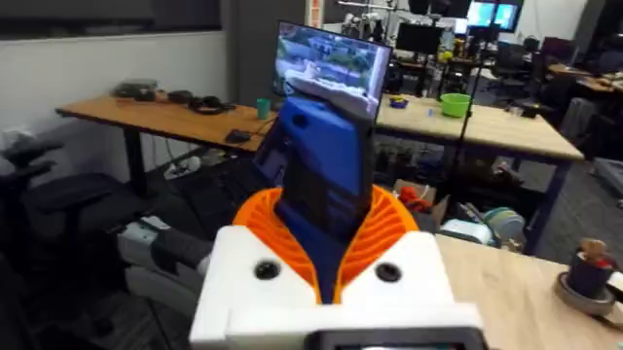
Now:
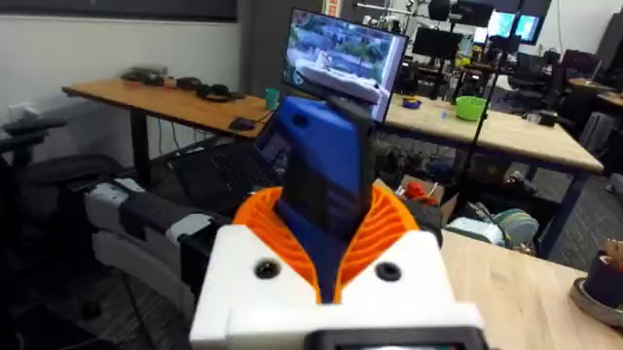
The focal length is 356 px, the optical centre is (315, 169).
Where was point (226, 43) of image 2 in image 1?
[212, 52]
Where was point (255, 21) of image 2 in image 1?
[240, 28]
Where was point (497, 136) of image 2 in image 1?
[482, 131]
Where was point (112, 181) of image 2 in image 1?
[139, 220]
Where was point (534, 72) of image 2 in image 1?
[515, 60]
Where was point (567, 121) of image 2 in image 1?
[548, 108]
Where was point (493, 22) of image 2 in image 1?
[472, 13]
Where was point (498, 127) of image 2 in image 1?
[483, 122]
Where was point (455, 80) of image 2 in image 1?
[438, 72]
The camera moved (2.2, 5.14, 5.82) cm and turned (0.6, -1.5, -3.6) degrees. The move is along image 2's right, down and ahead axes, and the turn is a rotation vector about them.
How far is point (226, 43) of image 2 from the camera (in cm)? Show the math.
Same point in image 1: (212, 52)
Lens distortion: small
With the camera's turn undone = (212, 52) rotated by (-0.6, 1.5, 3.6) degrees = (230, 51)
Shift in y = 51 - 43 = 8 px, too small to triangulate
Estimated depth ≈ 315.5 cm
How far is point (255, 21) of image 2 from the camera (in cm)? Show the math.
Same point in image 1: (240, 28)
Lens distortion: small
With the camera's turn undone = (240, 28) rotated by (-0.6, 1.5, 3.6) degrees = (259, 29)
Shift in y = 29 - 21 = 8 px, too small to triangulate
Estimated depth ≈ 322.3 cm
